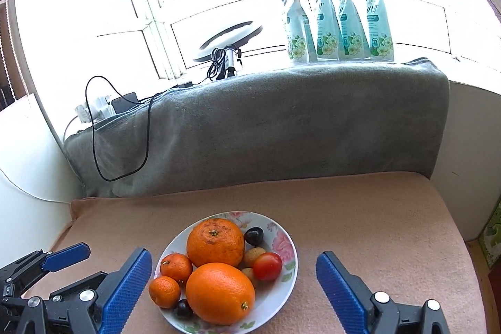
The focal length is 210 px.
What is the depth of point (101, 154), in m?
0.392
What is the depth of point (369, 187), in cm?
28.6
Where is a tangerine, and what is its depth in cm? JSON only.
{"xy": [220, 293], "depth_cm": 17.4}
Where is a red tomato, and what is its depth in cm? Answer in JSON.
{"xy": [268, 265], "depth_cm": 21.4}
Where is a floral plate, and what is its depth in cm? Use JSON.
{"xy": [272, 295], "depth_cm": 20.5}
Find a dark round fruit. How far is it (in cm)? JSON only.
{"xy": [254, 235], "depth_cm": 25.8}
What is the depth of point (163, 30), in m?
0.822
